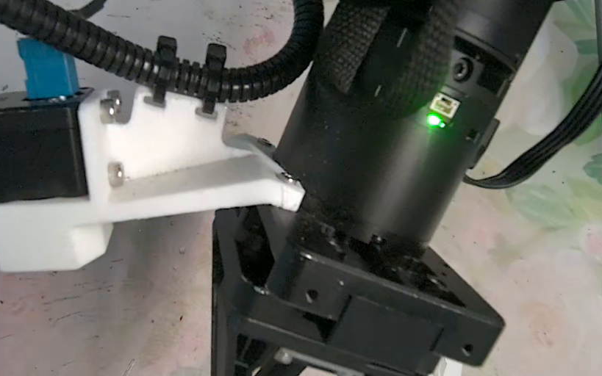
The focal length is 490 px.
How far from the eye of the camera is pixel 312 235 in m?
0.131

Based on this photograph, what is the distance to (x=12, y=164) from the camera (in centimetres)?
12.8

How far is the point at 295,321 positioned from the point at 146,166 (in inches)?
2.42

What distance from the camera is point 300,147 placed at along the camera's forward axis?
0.499 feet

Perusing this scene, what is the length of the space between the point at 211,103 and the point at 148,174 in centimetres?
2.8

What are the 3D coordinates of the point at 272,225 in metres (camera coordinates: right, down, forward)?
(-0.009, 0.010, 0.134)

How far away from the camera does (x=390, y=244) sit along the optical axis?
14.6 cm

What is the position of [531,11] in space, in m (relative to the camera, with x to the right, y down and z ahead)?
(0.059, -0.043, 0.136)

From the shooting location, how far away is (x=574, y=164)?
389mm

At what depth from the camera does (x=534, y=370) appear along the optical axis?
348mm

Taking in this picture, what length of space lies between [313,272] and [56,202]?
0.242ft

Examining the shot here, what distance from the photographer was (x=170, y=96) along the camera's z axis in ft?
0.476

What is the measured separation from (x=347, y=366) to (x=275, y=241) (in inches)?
1.51

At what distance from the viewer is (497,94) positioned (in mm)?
145

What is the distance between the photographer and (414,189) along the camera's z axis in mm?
143

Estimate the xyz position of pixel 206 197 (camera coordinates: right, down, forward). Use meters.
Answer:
(-0.027, 0.003, 0.136)

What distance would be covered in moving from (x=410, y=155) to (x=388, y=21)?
0.034m

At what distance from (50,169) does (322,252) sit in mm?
77
